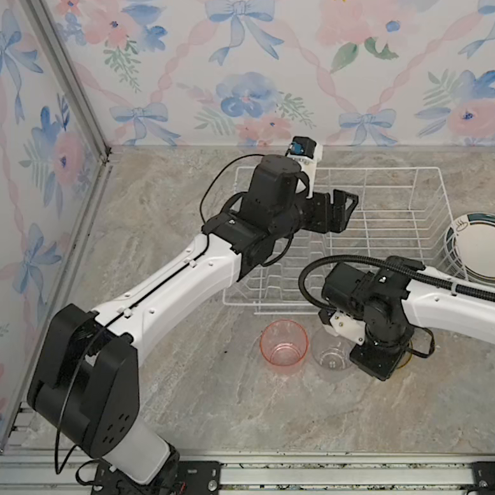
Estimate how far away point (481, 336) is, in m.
0.538
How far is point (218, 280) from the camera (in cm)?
56.8
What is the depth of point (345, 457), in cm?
79.7
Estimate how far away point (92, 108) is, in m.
1.158
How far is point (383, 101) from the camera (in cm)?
115.9
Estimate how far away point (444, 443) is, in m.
0.800
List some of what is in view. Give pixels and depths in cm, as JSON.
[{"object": "pink plastic cup", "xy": [283, 342], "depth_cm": 90.1}, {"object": "aluminium base rail", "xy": [258, 488], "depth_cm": 76.7}]
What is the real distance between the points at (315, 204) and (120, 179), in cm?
64.2
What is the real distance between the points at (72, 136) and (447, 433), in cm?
102.3
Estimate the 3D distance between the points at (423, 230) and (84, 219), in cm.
79.8
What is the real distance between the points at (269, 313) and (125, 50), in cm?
65.1
